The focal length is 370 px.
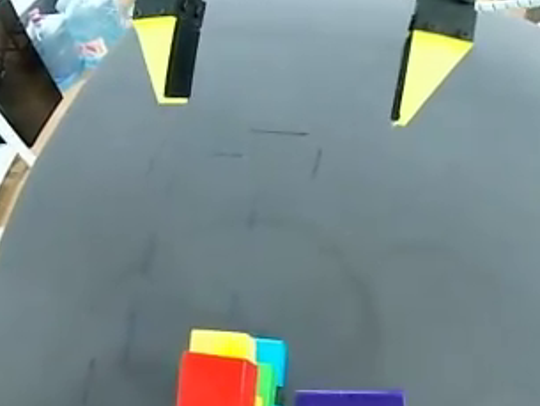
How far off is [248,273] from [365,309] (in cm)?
9.6

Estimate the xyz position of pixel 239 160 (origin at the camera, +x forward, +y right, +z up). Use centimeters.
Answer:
(35.3, -2.9, 4.1)

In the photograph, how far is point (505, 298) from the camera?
255 mm

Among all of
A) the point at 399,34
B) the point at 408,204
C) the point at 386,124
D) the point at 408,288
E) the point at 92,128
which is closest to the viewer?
the point at 408,288

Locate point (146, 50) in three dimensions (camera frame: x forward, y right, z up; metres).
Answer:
(0.141, -0.053, 0.064)

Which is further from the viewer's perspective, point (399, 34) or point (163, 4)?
point (399, 34)

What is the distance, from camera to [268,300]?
11.00 inches

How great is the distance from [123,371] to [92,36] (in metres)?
1.901

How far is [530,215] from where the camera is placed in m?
0.292

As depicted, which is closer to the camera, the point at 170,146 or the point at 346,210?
the point at 346,210

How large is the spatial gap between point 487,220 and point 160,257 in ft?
0.954

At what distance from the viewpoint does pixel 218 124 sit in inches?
15.01

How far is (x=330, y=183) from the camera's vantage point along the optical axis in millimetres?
329

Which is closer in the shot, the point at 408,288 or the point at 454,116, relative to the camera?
the point at 408,288

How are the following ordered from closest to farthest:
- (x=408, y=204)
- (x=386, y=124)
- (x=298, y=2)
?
(x=408, y=204)
(x=386, y=124)
(x=298, y=2)

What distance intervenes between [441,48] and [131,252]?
0.289m

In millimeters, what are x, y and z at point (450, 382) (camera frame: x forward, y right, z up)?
(228, 131, -130)

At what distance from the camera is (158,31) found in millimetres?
136

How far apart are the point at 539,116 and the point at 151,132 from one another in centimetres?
44.6

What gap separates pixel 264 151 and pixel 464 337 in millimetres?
242

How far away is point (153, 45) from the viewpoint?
13.9cm

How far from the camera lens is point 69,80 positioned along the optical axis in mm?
1730

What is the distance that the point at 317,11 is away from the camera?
0.489 metres
